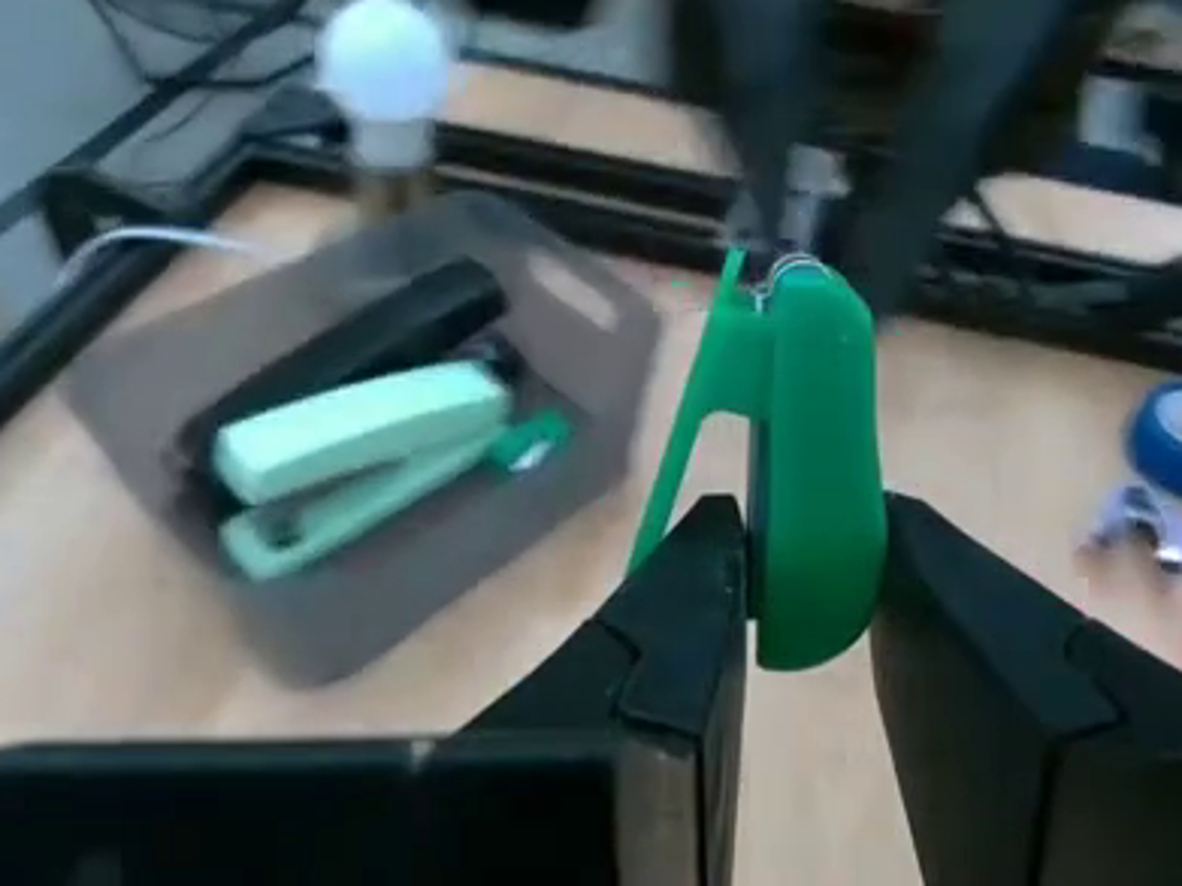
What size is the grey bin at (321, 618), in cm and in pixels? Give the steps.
Actual size ≈ 20.2 cm
Opposite edges: (179, 543), (580, 251)
Size in the image = √((580 − 179)² + (543 − 251)²) = 496 px
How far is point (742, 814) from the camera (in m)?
0.338
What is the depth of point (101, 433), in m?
0.346
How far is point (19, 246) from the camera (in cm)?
178.0
